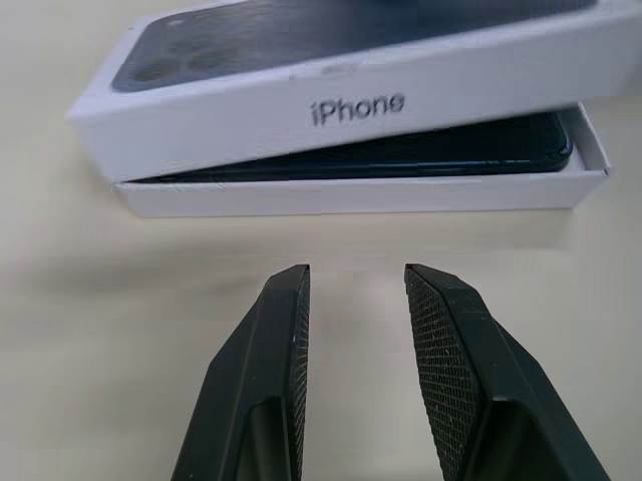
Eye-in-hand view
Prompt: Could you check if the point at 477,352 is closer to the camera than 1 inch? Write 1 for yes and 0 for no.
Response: 0

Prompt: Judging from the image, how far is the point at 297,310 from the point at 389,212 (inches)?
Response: 3.7 inches.

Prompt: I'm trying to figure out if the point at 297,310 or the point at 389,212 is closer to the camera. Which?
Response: The point at 297,310.

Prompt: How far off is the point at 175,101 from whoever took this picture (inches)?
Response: 4.9 inches.

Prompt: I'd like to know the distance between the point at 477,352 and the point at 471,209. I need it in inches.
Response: 4.1 inches.

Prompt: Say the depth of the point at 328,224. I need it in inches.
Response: 6.2 inches.

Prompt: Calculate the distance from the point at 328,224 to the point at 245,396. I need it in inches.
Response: 4.1 inches.

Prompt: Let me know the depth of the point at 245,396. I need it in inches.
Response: 2.3 inches.

